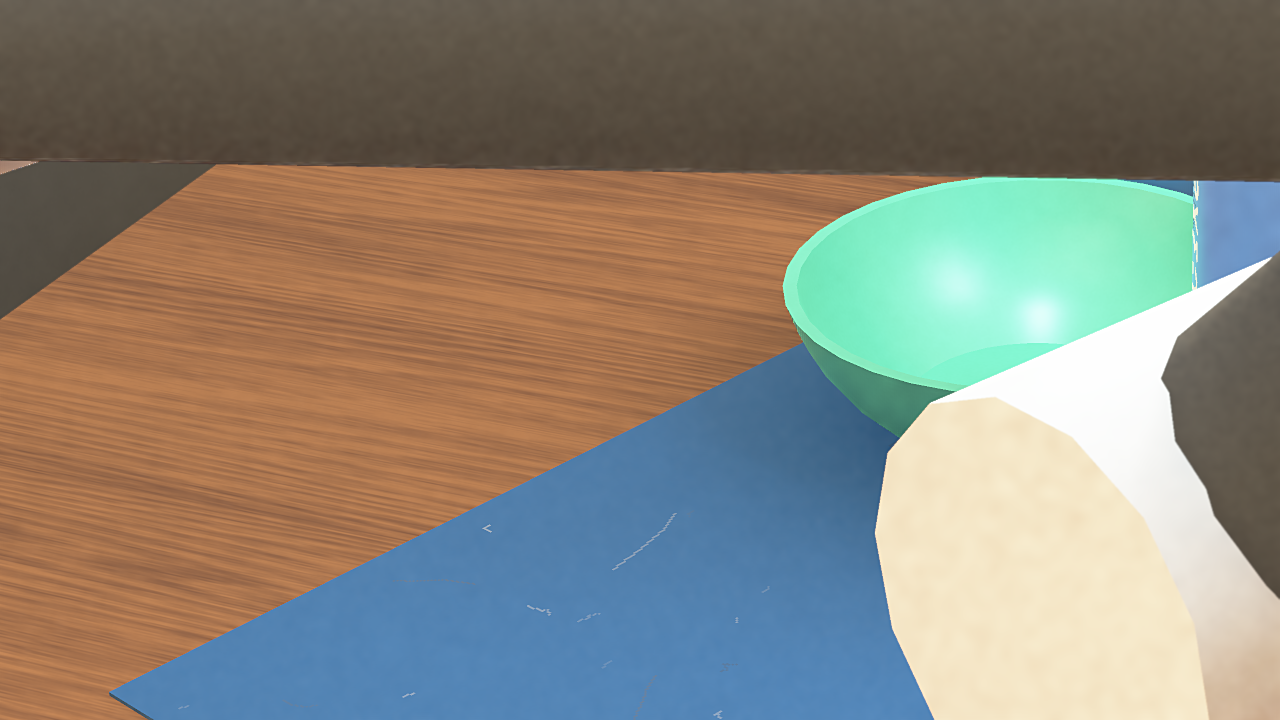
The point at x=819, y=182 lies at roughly eighty-seven centimetres from the camera.
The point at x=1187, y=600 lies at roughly forty-one centimetres from the camera.
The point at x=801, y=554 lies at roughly seventy centimetres from the camera.
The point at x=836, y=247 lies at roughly seventy-six centimetres from the camera.
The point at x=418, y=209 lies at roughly eighty-seven centimetres from the camera.
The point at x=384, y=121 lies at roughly forty-six centimetres from the camera.
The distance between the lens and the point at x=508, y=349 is eighty centimetres.
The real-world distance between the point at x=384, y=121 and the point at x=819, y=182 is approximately forty-one centimetres.
